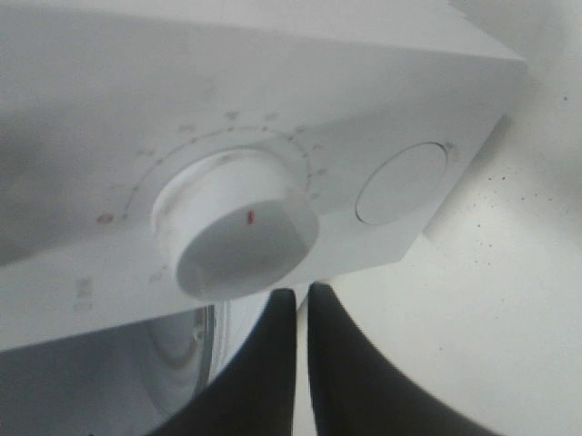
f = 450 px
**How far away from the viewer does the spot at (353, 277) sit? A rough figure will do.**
220 millimeters.

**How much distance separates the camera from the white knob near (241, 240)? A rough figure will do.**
100 millimeters.

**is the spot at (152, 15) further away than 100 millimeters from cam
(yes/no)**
No.

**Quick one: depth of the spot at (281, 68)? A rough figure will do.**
92 millimeters.

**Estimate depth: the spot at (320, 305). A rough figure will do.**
107 millimeters.

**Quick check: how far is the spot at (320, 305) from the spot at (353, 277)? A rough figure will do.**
116 millimeters.

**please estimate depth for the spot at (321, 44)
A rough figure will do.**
94 millimeters.

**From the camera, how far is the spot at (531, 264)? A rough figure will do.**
150 millimeters.

